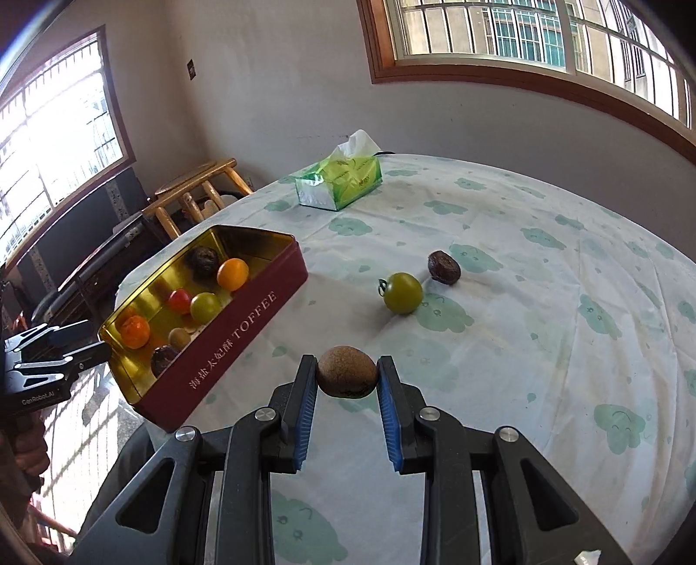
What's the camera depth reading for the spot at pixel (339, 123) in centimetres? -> 106.7 centimeters
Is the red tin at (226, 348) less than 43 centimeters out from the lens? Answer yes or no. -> yes
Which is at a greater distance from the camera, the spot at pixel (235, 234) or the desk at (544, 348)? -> the spot at pixel (235, 234)
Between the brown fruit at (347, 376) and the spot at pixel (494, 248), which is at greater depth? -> the spot at pixel (494, 248)
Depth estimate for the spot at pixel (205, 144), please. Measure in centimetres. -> 203.5 centimeters
